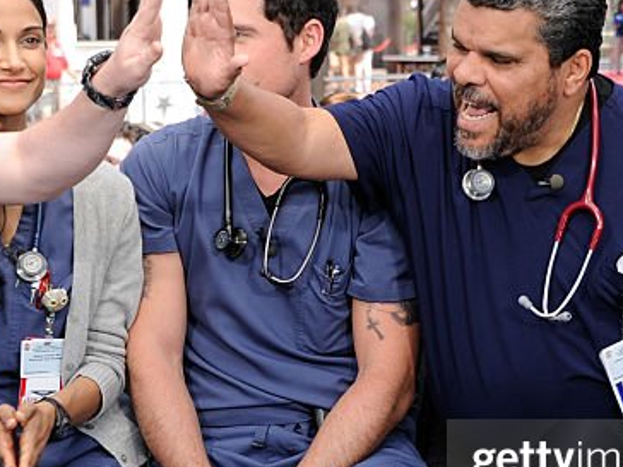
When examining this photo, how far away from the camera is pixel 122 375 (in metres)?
3.57

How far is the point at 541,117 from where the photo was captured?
332 centimetres

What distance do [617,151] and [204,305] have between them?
3.03 ft

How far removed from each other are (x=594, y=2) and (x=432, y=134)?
0.40 meters

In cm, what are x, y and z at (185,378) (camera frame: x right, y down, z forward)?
(-27, 31, 369)

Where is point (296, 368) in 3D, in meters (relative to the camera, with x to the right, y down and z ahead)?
(-0.03, 0.29, 3.64)

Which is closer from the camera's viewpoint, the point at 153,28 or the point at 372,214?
the point at 153,28

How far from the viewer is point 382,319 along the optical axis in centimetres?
359

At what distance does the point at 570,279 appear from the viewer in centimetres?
337

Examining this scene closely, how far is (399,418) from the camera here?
364 cm

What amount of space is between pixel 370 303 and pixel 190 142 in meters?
0.54

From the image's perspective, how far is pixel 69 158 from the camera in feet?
10.1

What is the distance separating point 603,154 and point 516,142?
0.21 meters

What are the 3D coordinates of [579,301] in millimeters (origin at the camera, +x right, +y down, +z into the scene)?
(522, 134, 3376)

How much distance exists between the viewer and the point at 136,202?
12.0 ft

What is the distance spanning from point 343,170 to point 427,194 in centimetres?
20

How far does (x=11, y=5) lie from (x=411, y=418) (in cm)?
124

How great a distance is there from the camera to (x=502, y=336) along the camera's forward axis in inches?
133

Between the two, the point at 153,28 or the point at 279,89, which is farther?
the point at 279,89

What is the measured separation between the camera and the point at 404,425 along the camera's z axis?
373cm
